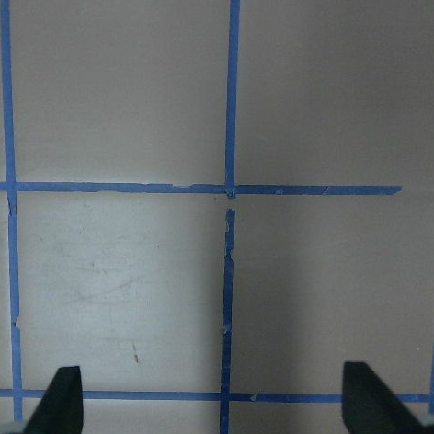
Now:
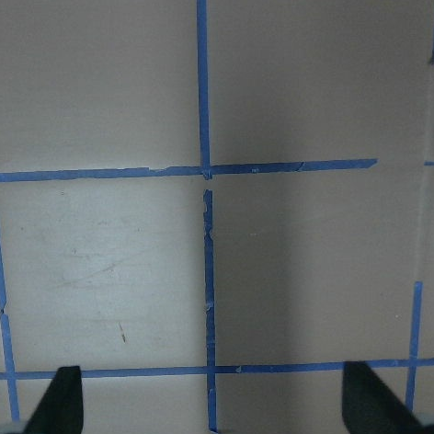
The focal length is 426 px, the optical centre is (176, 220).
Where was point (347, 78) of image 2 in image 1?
[373, 106]
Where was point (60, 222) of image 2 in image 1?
[80, 234]
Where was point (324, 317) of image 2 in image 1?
[343, 346]
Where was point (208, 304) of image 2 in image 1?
[225, 327]
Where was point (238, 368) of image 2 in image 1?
[253, 396]
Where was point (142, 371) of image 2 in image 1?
[154, 395]
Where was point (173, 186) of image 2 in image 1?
[196, 203]
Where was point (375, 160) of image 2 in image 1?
[399, 187]
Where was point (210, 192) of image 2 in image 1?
[232, 212]
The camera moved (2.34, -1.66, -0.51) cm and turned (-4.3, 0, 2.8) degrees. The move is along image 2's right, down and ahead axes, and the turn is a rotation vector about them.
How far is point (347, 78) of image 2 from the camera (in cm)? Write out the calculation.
Same point in image 1: (373, 106)
Lens distortion: small
Without the rotation = (373, 106) rotated by (4.3, 0, -2.8) degrees = (371, 61)
Disparity in x = 371 - 347 = 24 px
Pixels from centre = 371 - 176 = 195 px
Depth = (focal length * move right - pixels from centre * move ahead) / disparity = (426 * 2.34 - 195 * (-0.51)) / 24 = (996.84 - (-99.45)) / 24 = 1096.29 / 24 = 45.7 cm
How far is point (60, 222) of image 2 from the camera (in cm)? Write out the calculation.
Same point in image 1: (80, 234)
Lens distortion: small
Without the rotation = (80, 234) rotated by (4.3, 0, -2.8) degrees = (80, 207)
Disparity in x = 80 - 60 = 20 px
Pixels from centre = 80 - 176 = -96 px
Depth = (focal length * move right - pixels from centre * move ahead) / disparity = (426 * 2.34 - (-96) * (-0.51)) / 20 = (996.84 - 48.96) / 20 = 947.88 / 20 = 47.4 cm
